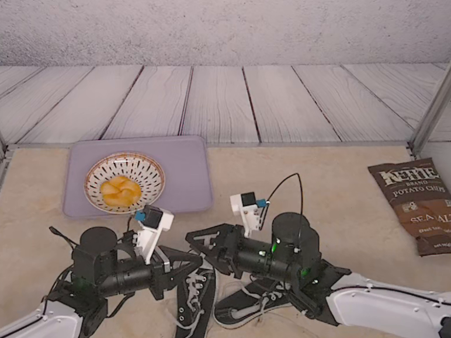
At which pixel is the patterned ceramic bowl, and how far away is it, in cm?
(118, 182), 109.7 cm
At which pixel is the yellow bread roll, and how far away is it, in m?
(118, 191), 1.082 m
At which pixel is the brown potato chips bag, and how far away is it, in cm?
(438, 227), 102.1 cm
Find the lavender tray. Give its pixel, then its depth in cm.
(148, 173), 115.2 cm
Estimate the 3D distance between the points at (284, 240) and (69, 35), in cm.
69.6
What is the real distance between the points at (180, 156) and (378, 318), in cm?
73.7
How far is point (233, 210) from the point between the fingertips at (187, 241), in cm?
9.9
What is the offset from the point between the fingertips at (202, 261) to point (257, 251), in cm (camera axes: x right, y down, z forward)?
8.8, -2.8, -5.6
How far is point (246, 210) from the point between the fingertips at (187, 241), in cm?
11.8
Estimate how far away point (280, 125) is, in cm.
122.4
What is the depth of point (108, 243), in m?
0.666
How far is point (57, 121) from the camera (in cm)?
120.6
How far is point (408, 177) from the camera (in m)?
1.131
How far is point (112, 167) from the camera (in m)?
1.158
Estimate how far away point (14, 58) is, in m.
1.059
